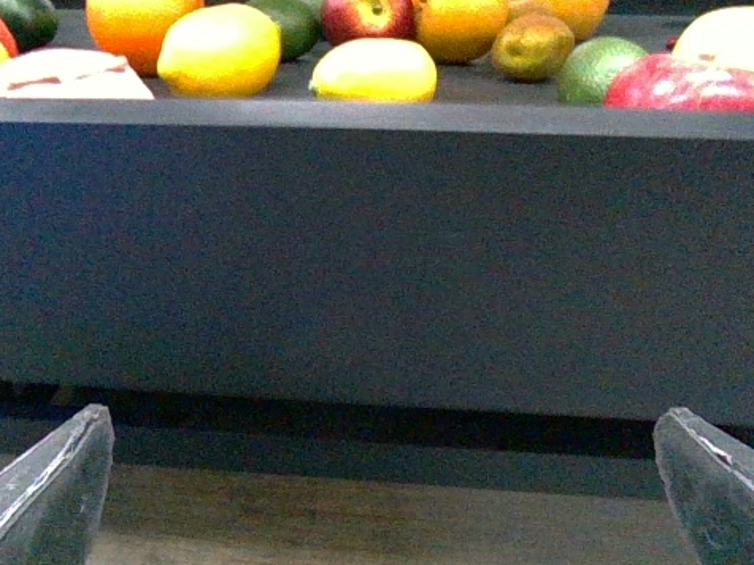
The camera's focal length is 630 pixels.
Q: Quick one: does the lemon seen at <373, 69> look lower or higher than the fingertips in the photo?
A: Higher.
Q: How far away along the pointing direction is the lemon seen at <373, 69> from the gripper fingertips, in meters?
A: 0.344 meters.
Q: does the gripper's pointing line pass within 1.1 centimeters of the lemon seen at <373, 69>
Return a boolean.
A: False
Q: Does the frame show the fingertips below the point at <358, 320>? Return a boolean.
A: True.
